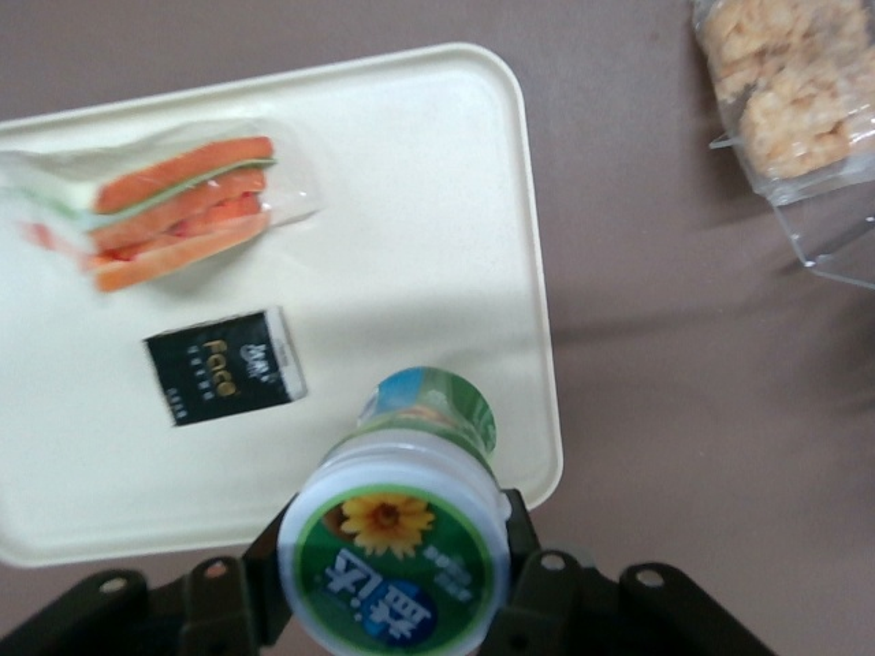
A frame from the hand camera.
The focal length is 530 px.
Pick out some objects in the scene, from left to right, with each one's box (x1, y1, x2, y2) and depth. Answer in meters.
1. white tray: [0, 44, 562, 566]; 0.296 m
2. wrapped sandwich: [0, 122, 301, 291]; 0.220 m
3. small black box: [145, 308, 306, 425]; 0.284 m

